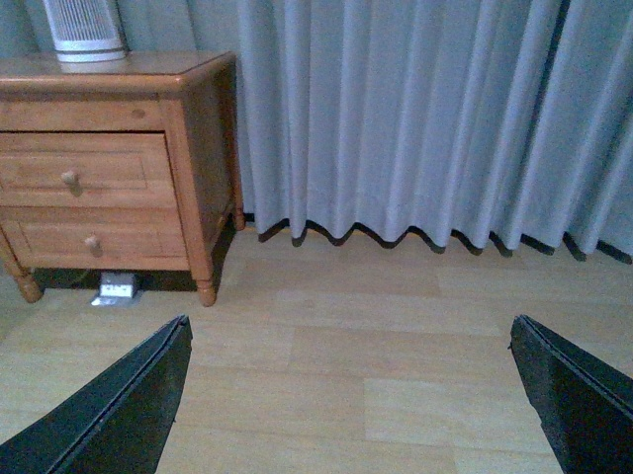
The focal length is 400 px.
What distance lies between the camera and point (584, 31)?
78.2 cm

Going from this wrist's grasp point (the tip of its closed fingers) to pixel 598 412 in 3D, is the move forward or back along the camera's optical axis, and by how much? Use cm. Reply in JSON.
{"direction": "back", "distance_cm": 2.7}

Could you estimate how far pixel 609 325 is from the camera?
2.867 feet

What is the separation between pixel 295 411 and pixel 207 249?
0.361 meters

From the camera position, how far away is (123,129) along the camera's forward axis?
68.5 centimetres

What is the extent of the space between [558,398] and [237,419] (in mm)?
679

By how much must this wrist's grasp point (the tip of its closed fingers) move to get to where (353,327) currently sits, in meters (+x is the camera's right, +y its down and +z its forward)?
(0.073, 0.167, 0.771)

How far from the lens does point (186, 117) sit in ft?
2.223

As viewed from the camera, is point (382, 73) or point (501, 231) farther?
point (501, 231)

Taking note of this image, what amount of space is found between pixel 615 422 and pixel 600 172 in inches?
41.27

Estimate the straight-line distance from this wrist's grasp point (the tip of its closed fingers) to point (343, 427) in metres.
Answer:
0.635

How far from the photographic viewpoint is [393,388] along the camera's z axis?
28.81 inches

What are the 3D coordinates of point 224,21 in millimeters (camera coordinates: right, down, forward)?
(-206, -491, 869)

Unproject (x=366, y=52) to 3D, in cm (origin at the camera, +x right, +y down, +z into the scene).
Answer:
(10.6, -40.5, 83.9)

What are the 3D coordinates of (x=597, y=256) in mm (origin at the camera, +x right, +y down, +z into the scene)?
(805, 42, 1117)

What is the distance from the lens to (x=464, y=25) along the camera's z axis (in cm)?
80.3

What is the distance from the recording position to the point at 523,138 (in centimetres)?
91.0

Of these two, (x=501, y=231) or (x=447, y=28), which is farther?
(x=501, y=231)

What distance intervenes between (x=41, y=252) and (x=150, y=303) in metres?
0.252

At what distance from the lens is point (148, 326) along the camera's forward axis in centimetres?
87.4

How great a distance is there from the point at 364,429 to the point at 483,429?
0.660 ft

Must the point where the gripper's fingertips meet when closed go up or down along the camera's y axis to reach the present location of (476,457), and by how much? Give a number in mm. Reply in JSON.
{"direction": "down", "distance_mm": 319}

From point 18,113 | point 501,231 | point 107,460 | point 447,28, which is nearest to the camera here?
point 107,460

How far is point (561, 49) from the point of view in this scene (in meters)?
0.773

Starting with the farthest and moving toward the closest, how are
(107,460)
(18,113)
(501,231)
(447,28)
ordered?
(501,231) > (447,28) > (18,113) > (107,460)

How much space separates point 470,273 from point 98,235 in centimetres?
89.5

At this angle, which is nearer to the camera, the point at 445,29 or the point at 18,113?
the point at 18,113
